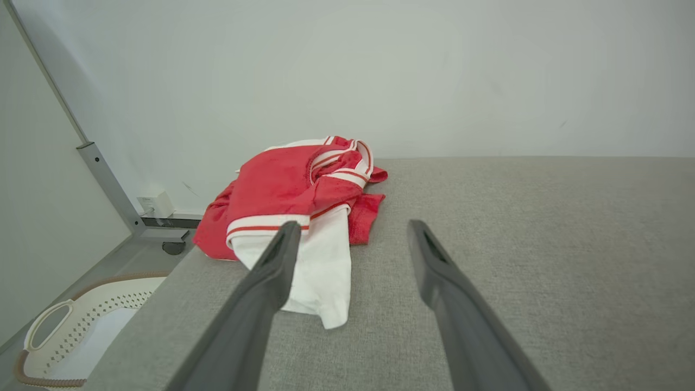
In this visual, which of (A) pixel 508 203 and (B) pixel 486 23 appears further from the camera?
(B) pixel 486 23

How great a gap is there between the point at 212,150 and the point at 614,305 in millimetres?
867

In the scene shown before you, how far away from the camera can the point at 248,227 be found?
0.226 metres

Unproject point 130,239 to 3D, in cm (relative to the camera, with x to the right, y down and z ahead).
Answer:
(-74.2, 18.0, 90.6)

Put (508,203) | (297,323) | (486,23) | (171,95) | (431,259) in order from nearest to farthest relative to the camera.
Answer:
(431,259) → (297,323) → (508,203) → (486,23) → (171,95)

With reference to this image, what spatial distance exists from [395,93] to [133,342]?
0.594 m

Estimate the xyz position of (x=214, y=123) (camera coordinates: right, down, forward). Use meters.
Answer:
(-0.365, -0.179, 0.741)

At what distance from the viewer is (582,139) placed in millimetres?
578

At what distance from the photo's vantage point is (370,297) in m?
0.219

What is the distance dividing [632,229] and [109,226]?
116.4 centimetres

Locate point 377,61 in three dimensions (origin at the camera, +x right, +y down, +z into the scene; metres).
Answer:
(0.069, -0.275, 0.578)

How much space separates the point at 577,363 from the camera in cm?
15.7

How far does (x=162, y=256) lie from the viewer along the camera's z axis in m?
0.870

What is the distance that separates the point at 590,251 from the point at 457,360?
0.809ft

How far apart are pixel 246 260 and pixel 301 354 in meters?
0.084

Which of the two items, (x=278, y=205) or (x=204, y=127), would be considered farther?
(x=204, y=127)

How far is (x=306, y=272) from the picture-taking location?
21.8 cm

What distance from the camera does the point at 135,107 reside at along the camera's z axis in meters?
0.764

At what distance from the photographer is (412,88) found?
1.936 feet

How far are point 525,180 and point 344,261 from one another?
0.258 metres

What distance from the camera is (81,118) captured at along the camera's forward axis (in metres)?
0.823

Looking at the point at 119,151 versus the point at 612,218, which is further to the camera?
the point at 119,151

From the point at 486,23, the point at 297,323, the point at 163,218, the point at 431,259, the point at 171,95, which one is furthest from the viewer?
the point at 163,218
